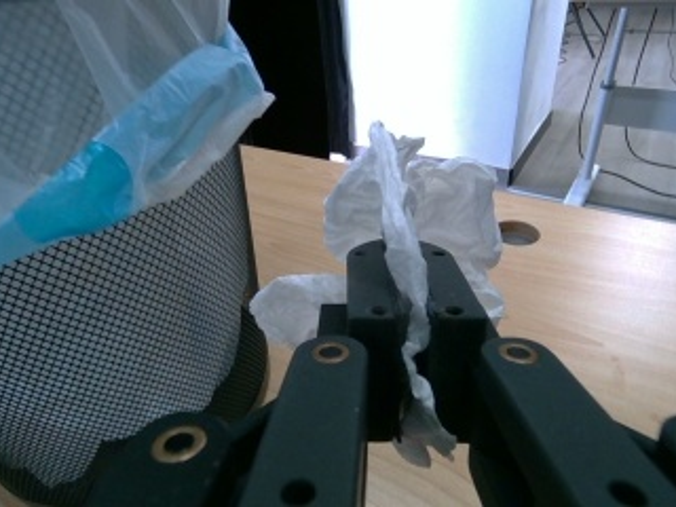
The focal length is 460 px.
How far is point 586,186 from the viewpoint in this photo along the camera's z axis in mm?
1659

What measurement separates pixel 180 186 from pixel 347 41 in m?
1.784

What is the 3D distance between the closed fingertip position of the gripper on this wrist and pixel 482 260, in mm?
43

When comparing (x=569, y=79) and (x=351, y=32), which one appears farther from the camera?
(x=569, y=79)

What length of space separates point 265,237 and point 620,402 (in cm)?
36.7

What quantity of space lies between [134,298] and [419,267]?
0.171 m

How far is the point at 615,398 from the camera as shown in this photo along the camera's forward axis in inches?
11.92

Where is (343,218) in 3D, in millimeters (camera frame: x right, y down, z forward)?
(2, -11, 148)

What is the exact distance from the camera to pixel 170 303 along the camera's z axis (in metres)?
0.236

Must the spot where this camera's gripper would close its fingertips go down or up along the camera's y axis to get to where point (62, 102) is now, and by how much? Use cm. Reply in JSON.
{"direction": "up", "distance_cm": 5.2}

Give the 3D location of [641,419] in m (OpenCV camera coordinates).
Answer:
(0.197, 0.108, 0.288)

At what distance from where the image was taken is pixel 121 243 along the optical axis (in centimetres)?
20.0

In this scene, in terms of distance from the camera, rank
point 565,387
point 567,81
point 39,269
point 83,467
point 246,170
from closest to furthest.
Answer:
1. point 565,387
2. point 39,269
3. point 83,467
4. point 246,170
5. point 567,81

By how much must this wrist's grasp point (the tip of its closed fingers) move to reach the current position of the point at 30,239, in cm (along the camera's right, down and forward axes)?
(-9.1, -1.0, 0.6)

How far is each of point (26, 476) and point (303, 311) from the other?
0.232 meters

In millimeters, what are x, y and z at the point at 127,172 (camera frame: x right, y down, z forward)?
(-61, -24, 135)

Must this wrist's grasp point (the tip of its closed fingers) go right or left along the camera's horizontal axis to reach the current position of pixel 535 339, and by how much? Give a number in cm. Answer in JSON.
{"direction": "right", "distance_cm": 14.2}

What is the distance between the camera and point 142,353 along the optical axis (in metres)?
0.240

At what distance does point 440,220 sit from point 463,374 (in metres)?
0.073

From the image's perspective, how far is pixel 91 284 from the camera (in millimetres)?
198

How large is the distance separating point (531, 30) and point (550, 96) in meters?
0.704

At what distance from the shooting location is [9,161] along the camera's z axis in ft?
0.450

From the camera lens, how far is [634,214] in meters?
1.550

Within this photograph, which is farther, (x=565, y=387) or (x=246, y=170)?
(x=246, y=170)

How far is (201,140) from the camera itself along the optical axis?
0.167m

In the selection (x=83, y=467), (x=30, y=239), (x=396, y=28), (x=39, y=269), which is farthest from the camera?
(x=396, y=28)

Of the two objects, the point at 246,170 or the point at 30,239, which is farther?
the point at 246,170
